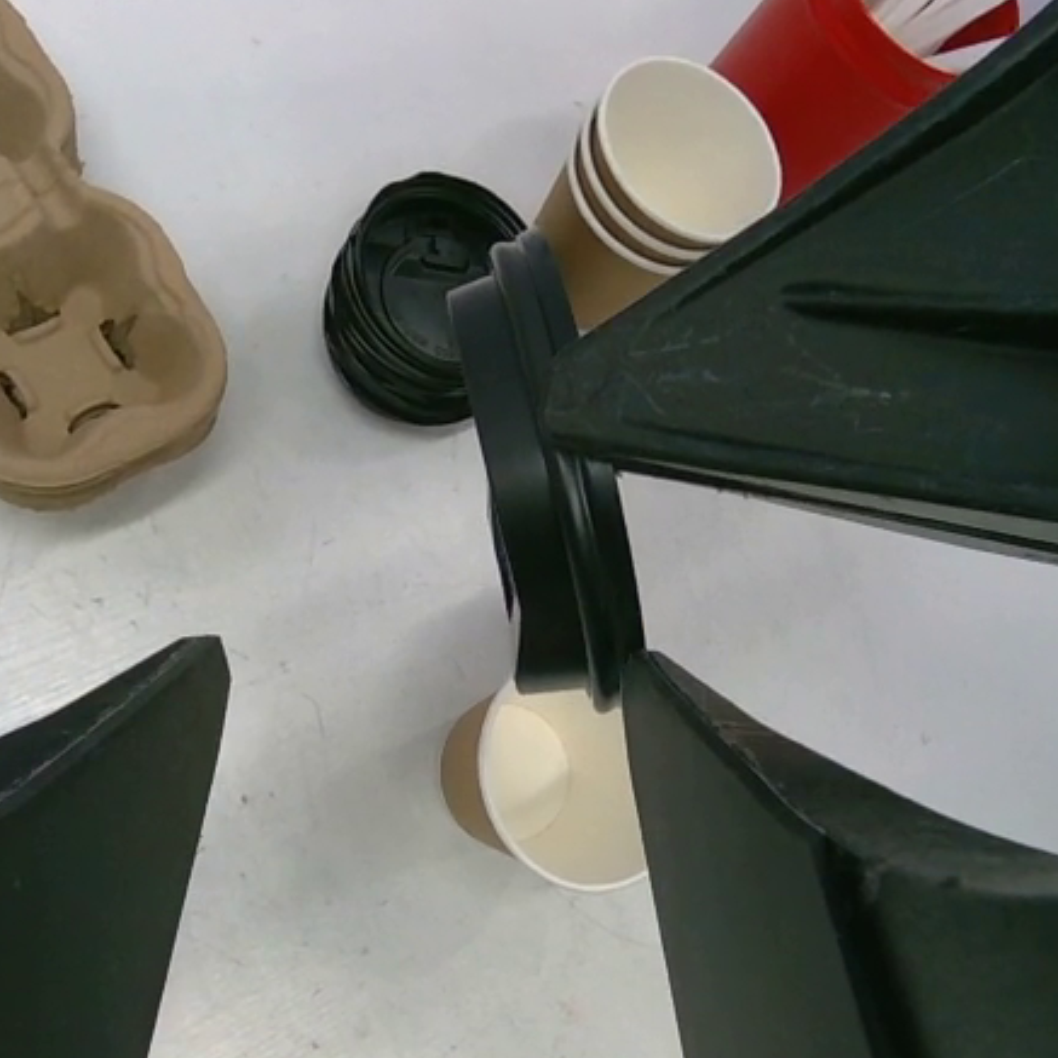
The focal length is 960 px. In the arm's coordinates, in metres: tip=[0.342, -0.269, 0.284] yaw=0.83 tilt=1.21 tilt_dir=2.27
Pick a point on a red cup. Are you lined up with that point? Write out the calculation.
Red cup: pixel (826, 76)
Where the gripper would land if lowered straight down: (223, 779)
Offset right in the image ≈ 0.226 m
Offset up in the image ≈ 0.311 m
Image right, in the arm's axes = (cos(yaw), sin(yaw)) = (cos(0.83), sin(0.83)) = (0.675, 0.738)
Image up, in the arm's axes = (-sin(yaw), cos(yaw)) = (-0.738, 0.675)
Move = offset right × image right + offset up × image up = 0.226 × (0.675, 0.738) + 0.311 × (-0.738, 0.675) = (-0.077, 0.377) m
New position = tip + move = (0.342, -0.269) + (-0.077, 0.377) = (0.265, 0.108) m
Distance to move = √((-0.077)² + 0.377²) = 0.385 m
Lined up (within 0.02 m)? 0.385 ≥ 0.02, so no
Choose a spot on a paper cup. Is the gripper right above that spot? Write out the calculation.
Paper cup: pixel (686, 153)
Where the gripper would land if lowered straight down: (223, 779)
Offset right in the image ≈ 0.156 m
Offset up in the image ≈ 0.256 m
Image right, in the arm's axes = (cos(yaw), sin(yaw)) = (cos(0.83), sin(0.83)) = (0.675, 0.738)
Image up, in the arm's axes = (-sin(yaw), cos(yaw)) = (-0.738, 0.675)
Move = offset right × image right + offset up × image up = 0.156 × (0.675, 0.738) + 0.256 × (-0.738, 0.675) = (-0.084, 0.288) m
New position = tip + move = (0.342, -0.269) + (-0.084, 0.288) = (0.258, 0.019) m
Distance to move = √((-0.084)² + 0.288²) = 0.300 m
Lined up (within 0.02 m)? 0.300 ≥ 0.02, so no
